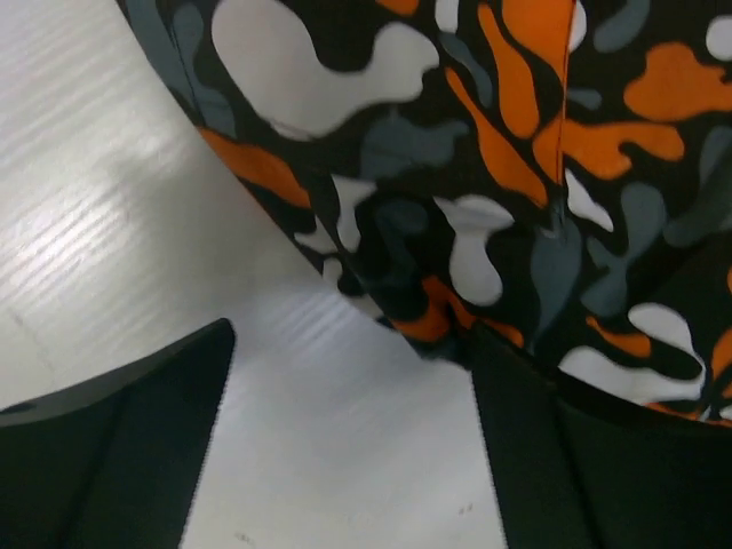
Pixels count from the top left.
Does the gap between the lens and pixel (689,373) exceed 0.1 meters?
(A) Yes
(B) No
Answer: (A)
